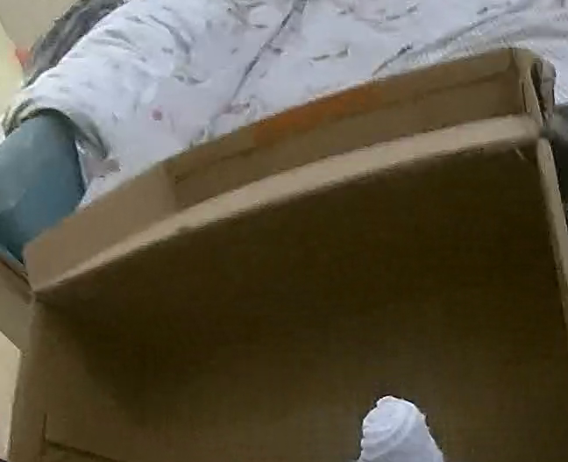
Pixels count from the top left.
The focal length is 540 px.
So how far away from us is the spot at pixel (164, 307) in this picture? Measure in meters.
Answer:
0.30
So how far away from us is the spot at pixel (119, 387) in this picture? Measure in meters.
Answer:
0.33
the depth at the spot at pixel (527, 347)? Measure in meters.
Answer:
0.23
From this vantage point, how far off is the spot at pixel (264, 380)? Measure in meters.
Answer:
0.30
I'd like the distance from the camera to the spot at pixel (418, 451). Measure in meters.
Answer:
0.10
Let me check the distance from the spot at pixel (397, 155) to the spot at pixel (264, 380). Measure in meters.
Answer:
0.16
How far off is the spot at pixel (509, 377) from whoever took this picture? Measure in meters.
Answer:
0.23
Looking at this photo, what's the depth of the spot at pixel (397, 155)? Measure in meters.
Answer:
0.21
